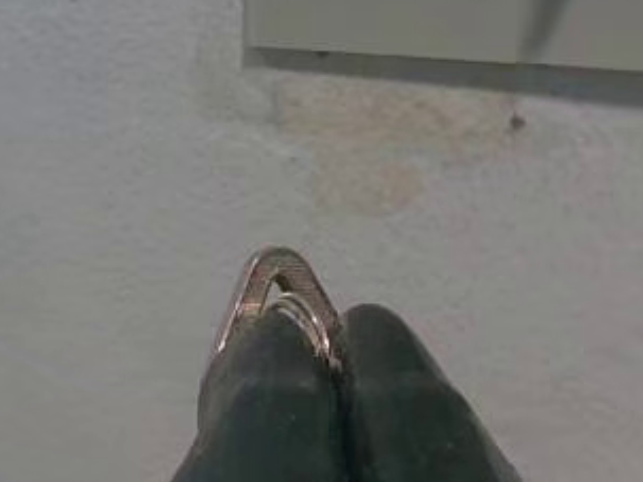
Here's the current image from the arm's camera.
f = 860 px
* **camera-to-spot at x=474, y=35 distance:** 0.264 m
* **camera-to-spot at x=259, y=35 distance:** 0.286 m
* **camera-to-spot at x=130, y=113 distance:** 0.311 m
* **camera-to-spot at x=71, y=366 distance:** 0.360 m
